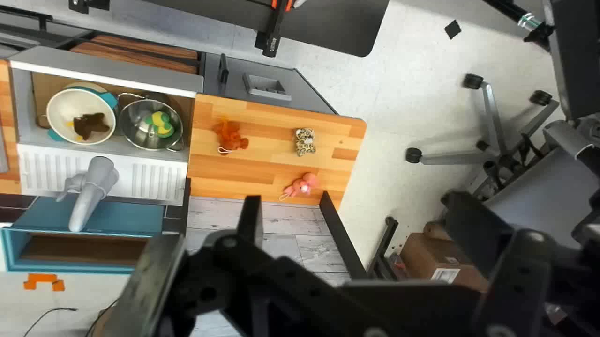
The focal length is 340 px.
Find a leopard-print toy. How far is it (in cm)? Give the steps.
Pixel: (305, 134)
Edge pixels: (304, 128), (306, 152)
Span in pixels = √((306 − 304)² + (152 − 128)²) = 24 px
Actual span ≈ 5.3 cm
Depth = focal length × actual span ÷ span in pixels = 340 × 5.3 ÷ 24 = 75.1 cm
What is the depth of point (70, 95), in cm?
72.4
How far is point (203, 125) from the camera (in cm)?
72.9
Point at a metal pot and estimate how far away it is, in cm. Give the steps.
Pixel: (136, 129)
Edge pixels: (118, 121), (181, 121)
Span in pixels = 181 − 118 = 63 px
Actual span ≈ 13.2 cm
Depth = focal length × actual span ÷ span in pixels = 340 × 13.2 ÷ 63 = 71.2 cm
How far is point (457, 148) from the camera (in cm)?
146.2
